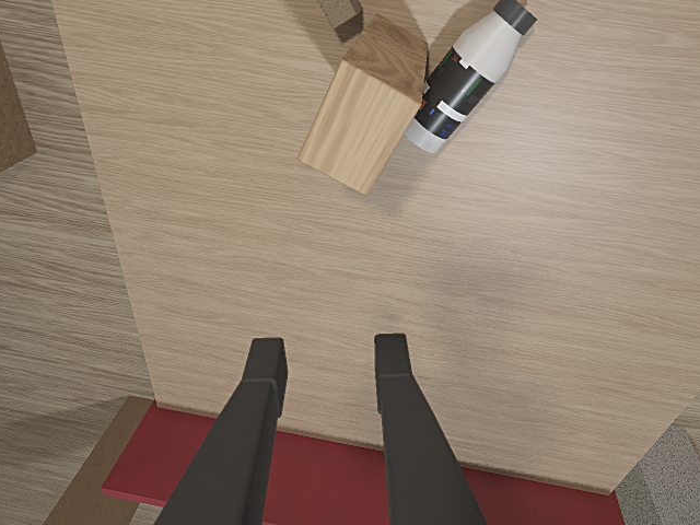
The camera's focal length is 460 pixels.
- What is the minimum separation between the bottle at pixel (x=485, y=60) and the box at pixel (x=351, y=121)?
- 0.6 cm
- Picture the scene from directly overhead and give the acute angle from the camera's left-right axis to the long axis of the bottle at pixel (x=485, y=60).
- 56°
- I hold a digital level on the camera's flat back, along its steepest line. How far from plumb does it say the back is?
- 53°
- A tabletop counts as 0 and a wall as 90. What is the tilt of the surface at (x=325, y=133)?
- 0°
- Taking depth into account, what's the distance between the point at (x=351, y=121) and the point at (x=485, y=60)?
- 14.3 cm
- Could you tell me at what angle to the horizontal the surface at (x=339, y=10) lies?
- 0°
